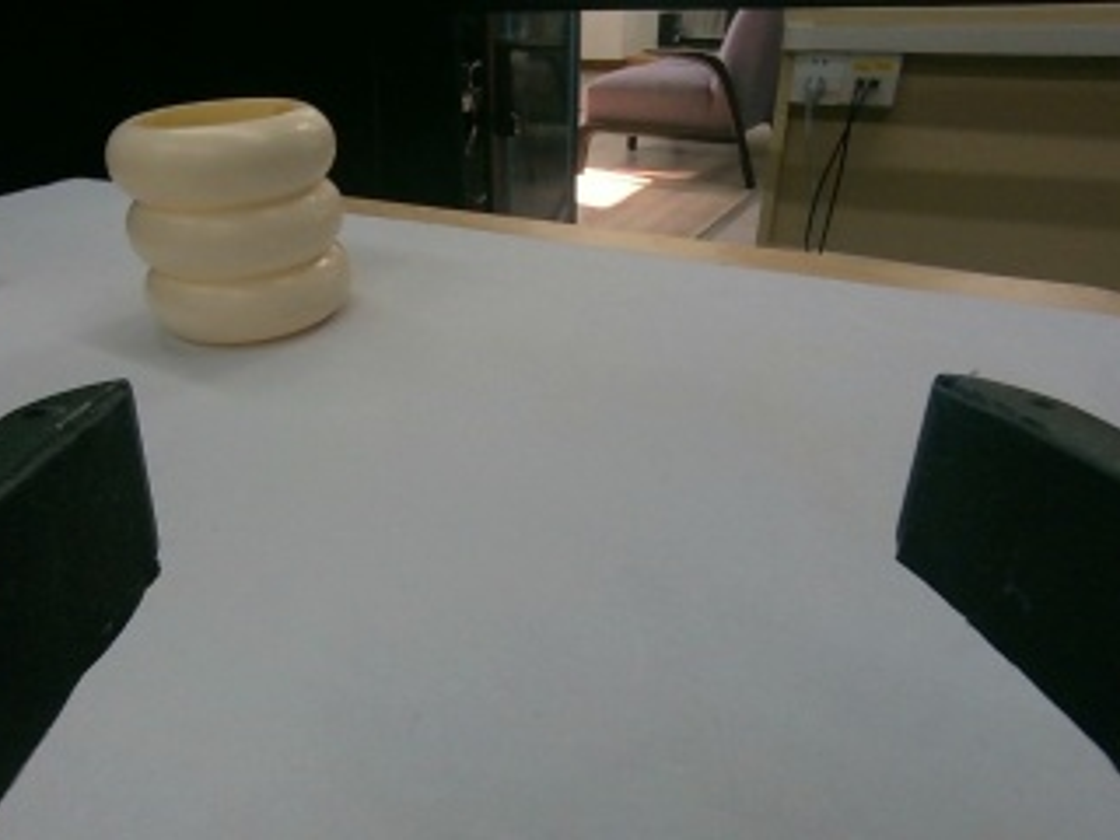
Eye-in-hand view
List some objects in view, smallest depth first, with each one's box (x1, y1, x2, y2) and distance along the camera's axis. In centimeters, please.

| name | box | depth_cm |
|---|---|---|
| cream ribbed cup | [105, 98, 350, 343] | 33.3 |
| white power outlet | [791, 52, 903, 108] | 133.8 |
| purple armchair | [578, 10, 784, 189] | 305.2 |

